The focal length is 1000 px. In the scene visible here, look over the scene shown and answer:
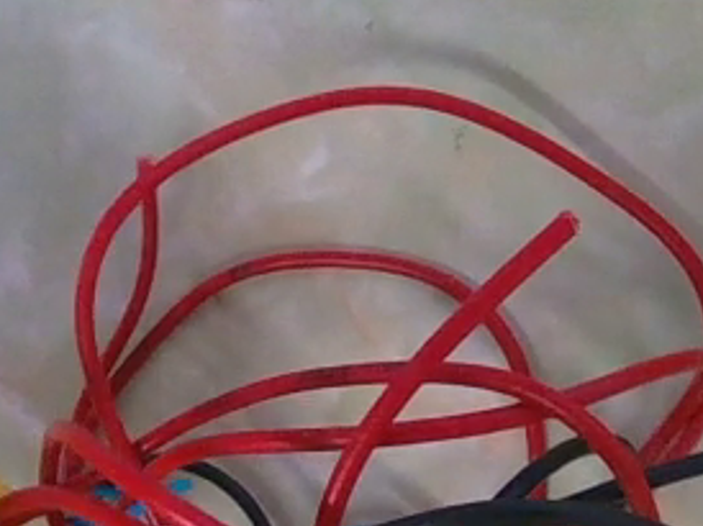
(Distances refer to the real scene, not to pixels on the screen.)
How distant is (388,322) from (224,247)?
3.7cm

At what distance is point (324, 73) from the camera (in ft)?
0.661

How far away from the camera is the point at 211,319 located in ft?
0.661

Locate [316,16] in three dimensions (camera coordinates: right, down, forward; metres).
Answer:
(-0.007, -0.047, 0.203)

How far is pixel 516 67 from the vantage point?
0.191m

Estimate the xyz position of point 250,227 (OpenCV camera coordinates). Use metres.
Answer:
(-0.020, -0.007, 0.202)

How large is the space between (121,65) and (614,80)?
0.100 metres

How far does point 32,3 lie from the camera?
222mm

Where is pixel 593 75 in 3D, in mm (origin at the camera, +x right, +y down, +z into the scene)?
(44, -33, 187)

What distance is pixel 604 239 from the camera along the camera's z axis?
0.182m

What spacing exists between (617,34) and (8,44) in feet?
0.417

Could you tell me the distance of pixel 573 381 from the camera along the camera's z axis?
180mm

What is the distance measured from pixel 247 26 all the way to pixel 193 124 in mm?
22

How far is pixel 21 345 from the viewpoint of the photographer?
213 mm

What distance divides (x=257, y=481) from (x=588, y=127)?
0.300ft

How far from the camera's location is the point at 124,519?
0.135 m

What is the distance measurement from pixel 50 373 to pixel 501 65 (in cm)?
11.1

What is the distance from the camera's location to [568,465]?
177 mm
